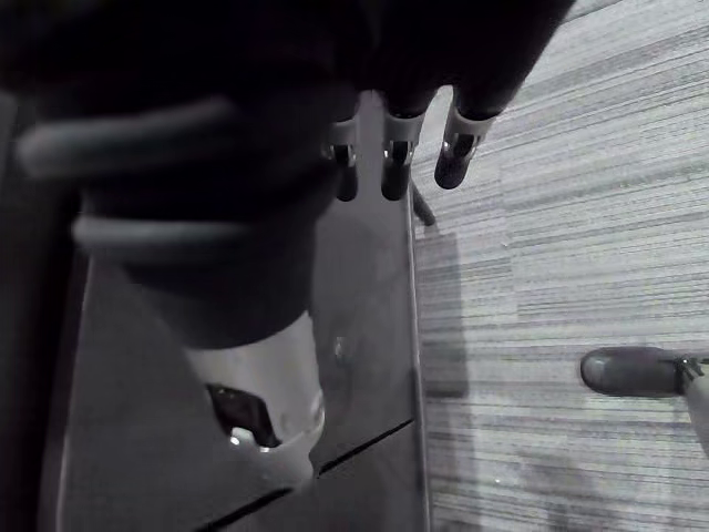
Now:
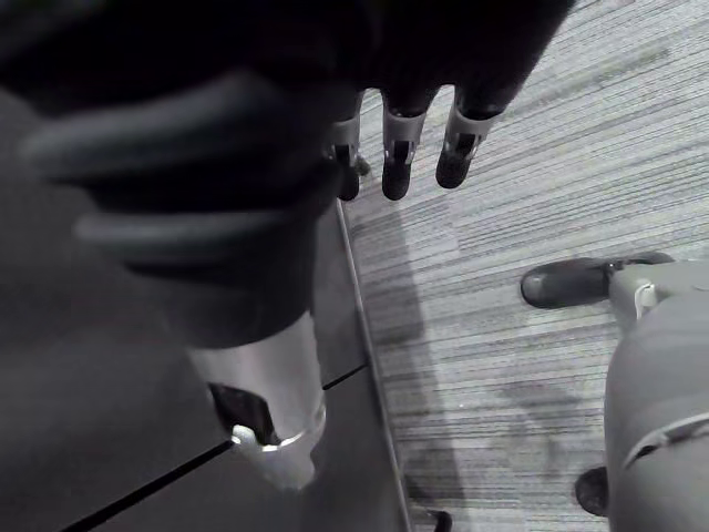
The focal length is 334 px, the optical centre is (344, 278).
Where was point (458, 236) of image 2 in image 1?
[518, 301]
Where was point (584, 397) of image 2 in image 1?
[637, 499]
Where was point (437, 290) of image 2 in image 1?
[487, 352]
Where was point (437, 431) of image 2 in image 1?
[465, 503]
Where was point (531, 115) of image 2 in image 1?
[610, 195]
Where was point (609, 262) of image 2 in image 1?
[683, 357]
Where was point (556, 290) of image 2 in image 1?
[620, 377]
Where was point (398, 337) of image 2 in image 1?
[438, 392]
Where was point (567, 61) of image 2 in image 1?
[654, 149]
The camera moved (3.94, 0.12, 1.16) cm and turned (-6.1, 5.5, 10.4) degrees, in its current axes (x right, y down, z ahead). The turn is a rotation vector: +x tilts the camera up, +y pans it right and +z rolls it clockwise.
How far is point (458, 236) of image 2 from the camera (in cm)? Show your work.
In image 1: (518, 301)
Lens distortion: small
Corrected for the turn = (518, 301) rotated by (6.1, -5.5, -10.4) degrees = (478, 238)
Disparity in x = 478 − 458 = 20 px
Pixels from centre = 478 − 344 = 134 px
Depth = (focal length × move right − pixels from centre × move ahead) ÷ disparity = (334 × 3.94 − 134 × 1.16) ÷ 20 = (1315.96 − 155.44) ÷ 20 = 1160.52 ÷ 20 = 58.0 cm
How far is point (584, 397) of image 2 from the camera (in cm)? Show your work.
In image 1: (637, 499)
Lens distortion: too large to triangulate
Depth by eye ≈ 49.3 cm
